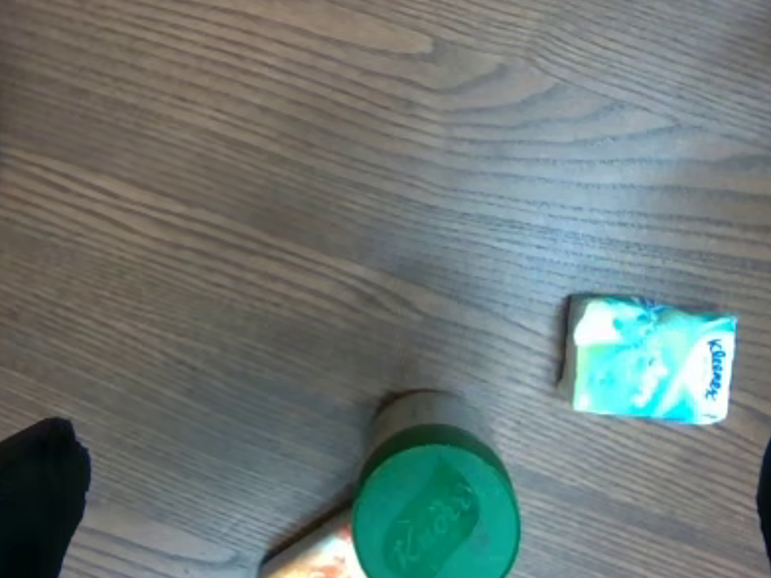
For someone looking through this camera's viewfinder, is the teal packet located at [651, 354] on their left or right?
Right
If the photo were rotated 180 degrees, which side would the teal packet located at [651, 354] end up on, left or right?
Left
